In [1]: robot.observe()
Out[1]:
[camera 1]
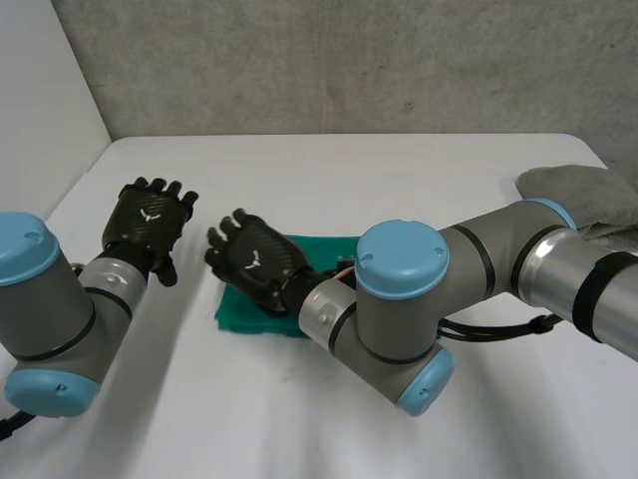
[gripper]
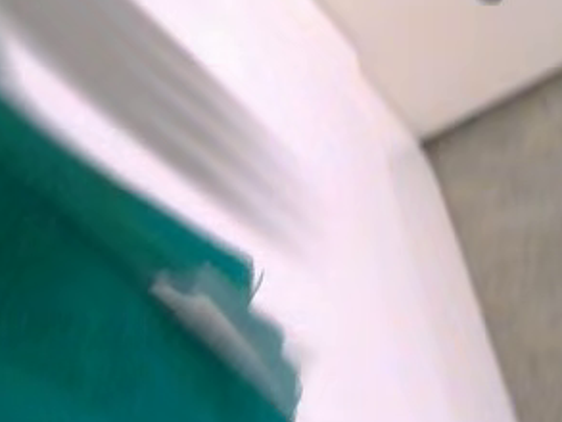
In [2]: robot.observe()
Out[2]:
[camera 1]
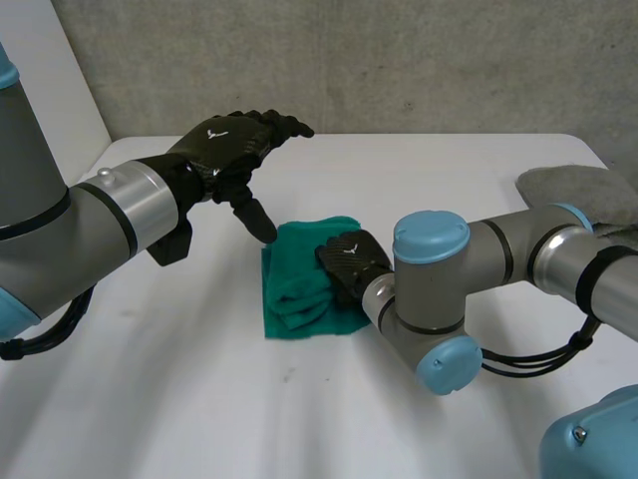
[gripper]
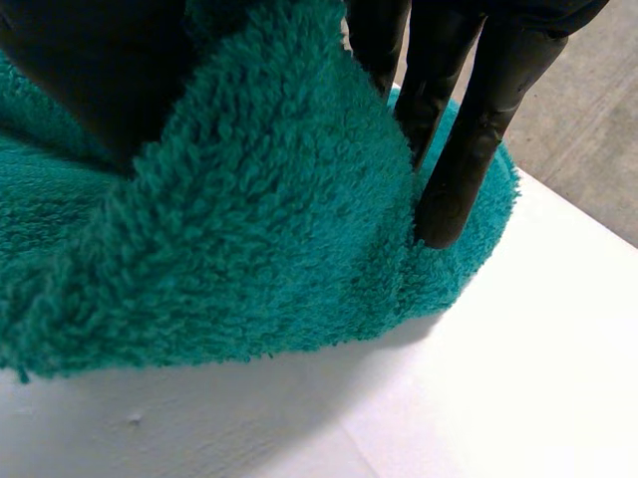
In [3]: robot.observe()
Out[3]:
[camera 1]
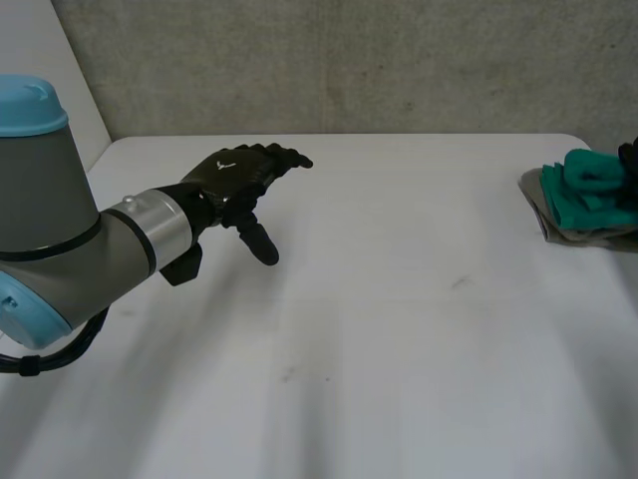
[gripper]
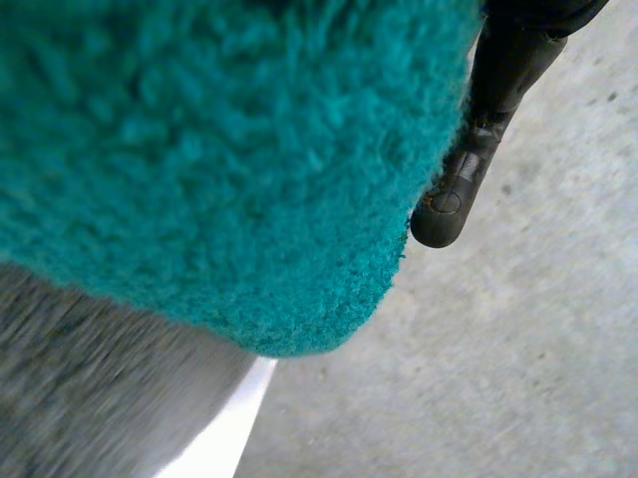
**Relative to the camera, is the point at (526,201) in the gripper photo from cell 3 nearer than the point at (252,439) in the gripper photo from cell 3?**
yep

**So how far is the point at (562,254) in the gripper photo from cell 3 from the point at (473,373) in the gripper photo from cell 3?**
19.2 centimeters

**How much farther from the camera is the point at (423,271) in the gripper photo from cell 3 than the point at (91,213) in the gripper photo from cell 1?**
23.0 centimeters

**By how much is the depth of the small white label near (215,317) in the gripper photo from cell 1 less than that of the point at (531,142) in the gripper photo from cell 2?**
23.6 centimeters

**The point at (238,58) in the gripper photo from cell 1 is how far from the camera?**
47.4 centimeters

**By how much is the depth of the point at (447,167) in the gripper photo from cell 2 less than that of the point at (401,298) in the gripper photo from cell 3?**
39.6 centimeters

